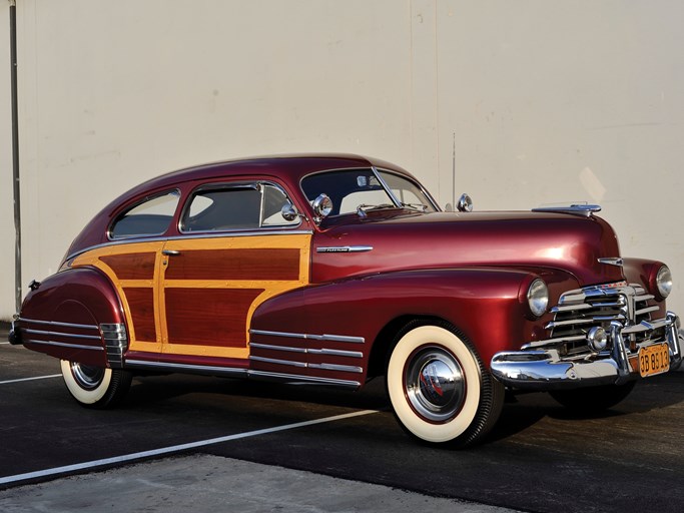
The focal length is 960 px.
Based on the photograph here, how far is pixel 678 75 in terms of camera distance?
8.81 meters

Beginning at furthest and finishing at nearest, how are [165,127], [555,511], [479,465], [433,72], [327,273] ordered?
[165,127] > [433,72] > [327,273] > [479,465] > [555,511]

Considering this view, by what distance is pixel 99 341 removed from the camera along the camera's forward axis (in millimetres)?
6871

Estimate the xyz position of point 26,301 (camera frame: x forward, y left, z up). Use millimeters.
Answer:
(7586, 2486, -351)

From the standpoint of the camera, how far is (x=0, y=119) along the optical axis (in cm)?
1645

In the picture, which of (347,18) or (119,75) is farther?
(119,75)

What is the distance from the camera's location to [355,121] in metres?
11.3

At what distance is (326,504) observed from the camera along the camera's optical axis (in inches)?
165

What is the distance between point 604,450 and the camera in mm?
5293

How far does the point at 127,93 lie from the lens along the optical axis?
14203 millimetres

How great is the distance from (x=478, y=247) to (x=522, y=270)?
33cm

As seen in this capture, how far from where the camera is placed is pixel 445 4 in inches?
408

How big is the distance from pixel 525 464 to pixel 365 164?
8.59ft

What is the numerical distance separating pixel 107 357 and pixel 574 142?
16.6 ft

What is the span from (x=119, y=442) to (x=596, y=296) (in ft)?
9.53

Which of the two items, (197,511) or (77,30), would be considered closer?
(197,511)

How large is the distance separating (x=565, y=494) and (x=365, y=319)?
167 centimetres

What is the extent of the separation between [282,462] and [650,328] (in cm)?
229

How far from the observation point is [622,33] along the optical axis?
9102 mm

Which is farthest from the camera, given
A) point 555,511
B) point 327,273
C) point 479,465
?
point 327,273

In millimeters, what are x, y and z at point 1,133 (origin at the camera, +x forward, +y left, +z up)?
(16438, 5814, 2095)

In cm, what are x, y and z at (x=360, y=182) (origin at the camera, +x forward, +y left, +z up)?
(664, -12, 51)

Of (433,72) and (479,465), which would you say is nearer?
(479,465)
